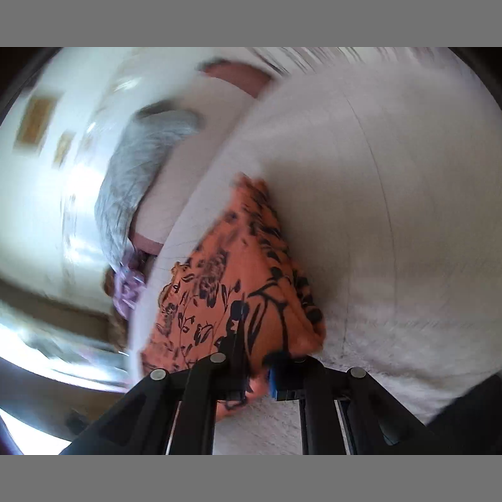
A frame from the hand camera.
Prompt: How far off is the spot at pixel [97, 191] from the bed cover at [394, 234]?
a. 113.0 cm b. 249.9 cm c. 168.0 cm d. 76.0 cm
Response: a.

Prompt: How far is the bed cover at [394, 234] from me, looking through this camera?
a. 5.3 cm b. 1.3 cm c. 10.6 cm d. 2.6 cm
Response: c.

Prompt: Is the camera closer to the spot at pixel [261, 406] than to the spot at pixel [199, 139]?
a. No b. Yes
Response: b.

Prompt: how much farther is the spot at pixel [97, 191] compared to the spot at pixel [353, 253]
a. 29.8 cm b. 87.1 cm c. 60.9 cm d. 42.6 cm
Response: c.

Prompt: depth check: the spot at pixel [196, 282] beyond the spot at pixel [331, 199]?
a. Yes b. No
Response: a.

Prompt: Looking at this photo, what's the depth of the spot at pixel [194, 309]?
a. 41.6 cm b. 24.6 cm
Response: b.

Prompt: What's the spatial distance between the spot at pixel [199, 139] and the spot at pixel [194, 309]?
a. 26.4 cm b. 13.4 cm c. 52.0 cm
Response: c.

